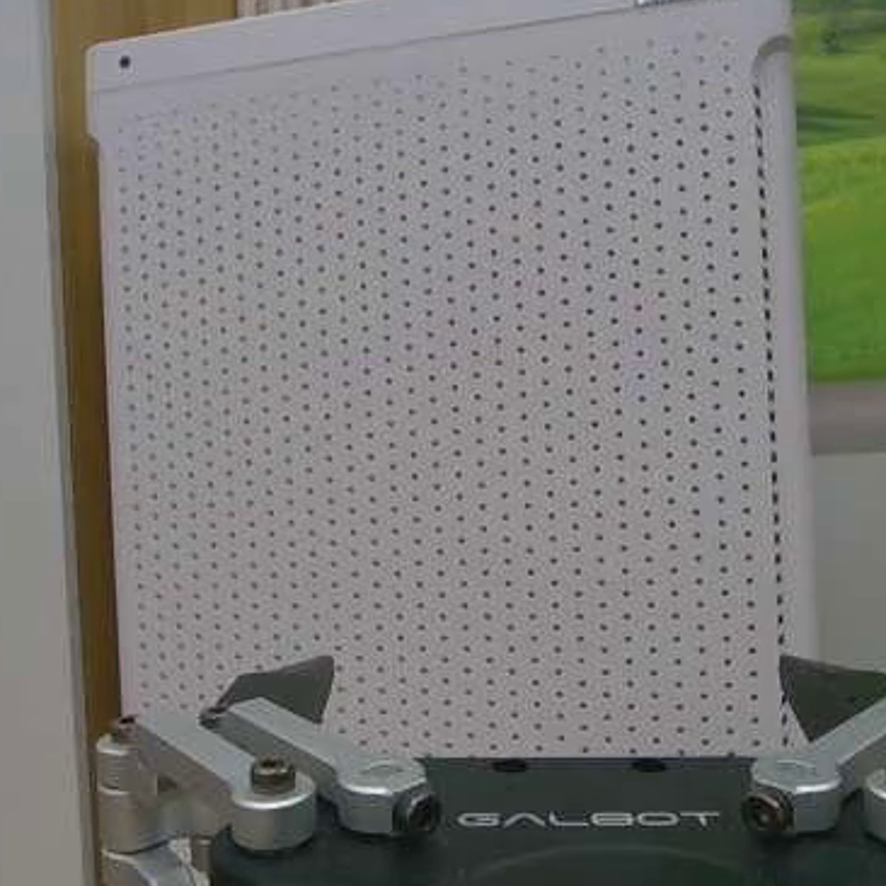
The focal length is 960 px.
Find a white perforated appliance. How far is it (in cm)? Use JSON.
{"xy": [453, 262], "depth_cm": 69.1}
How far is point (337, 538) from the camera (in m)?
0.72
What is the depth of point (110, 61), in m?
0.75
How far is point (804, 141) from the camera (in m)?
1.10
